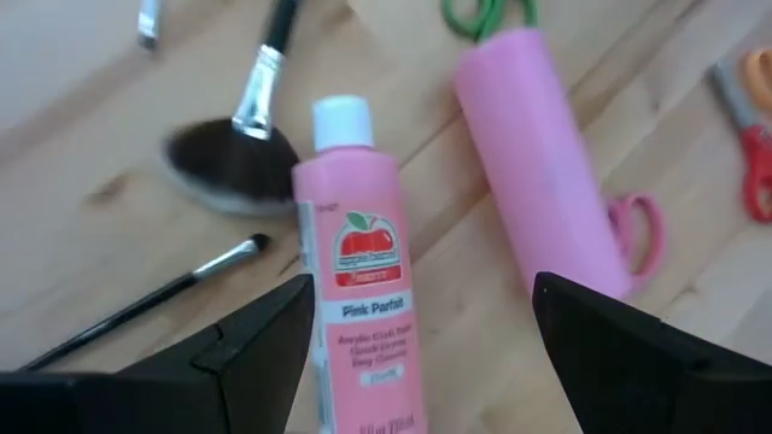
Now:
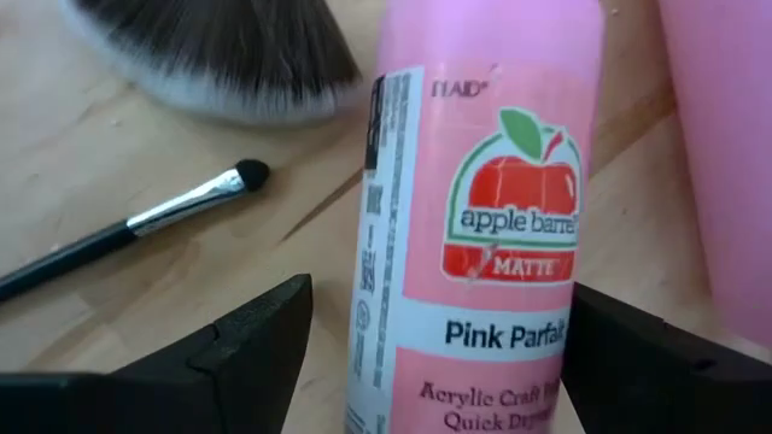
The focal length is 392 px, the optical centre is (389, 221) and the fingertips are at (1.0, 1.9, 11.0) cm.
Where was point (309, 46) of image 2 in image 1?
[285, 178]
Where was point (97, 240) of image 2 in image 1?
[176, 283]
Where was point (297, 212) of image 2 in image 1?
[285, 260]
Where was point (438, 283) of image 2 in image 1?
[335, 291]
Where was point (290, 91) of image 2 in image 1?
[278, 198]
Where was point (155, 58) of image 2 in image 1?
[210, 188]
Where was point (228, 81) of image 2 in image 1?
[247, 196]
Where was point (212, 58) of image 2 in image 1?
[239, 186]
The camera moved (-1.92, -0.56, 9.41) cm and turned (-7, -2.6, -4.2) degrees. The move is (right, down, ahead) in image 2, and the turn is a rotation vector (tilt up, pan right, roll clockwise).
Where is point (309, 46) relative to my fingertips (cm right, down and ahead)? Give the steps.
Same point in image 1: (285, 178)
Lens distortion: small
With the camera's turn undone = (285, 178) rotated by (7, 2.6, 4.2) degrees = (307, 122)
Shift in y = 122 - 46 = 76 px
Pixels from centre = 122 - 221 = -99 px
Depth = (focal length * move down - pixels from centre * move ahead) / shift = (392 * (-0.56) - (-99) * 9.41) / 76 = (-219.52 - (-931.59)) / 76 = 712.07 / 76 = 9.4 cm
Right of the camera = (x - centre x) * depth / focal length = (309 - 389) * 9.4 / 392 = -1.9 cm
Down from the camera = (y - centre y) * depth / focal length = (46 - 221) * 9.4 / 392 = -4.2 cm
Offset = (right, down, depth) - fingertips = (-1.9, -4.2, 9.4) - (1.0, 1.9, 11.0) = (-2.9, -6.1, -1.6) cm
Would the fingertips close on that exact spot? no
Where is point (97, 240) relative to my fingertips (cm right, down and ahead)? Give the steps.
Same point in image 1: (176, 283)
Lens distortion: small
With the camera's turn undone = (176, 283) rotated by (7, 2.6, 4.2) degrees = (198, 219)
Shift in x = 198 - 97 = 101 px
Pixels from centre = 198 - 389 = -191 px
Depth = (focal length * move right - pixels from centre * move ahead) / shift = (392 * (-1.92) - (-191) * 9.41) / 101 = (-752.64 - (-1797.31)) / 101 = 1044.67 / 101 = 10.3 cm
Right of the camera ≈ -7.8 cm
Down from the camera ≈ 0.5 cm
Offset = (right, down, depth) - fingertips = (-7.8, 0.5, 10.3) - (1.0, 1.9, 11.0) = (-8.8, -1.4, -0.7) cm
Would the fingertips close on that exact spot? no
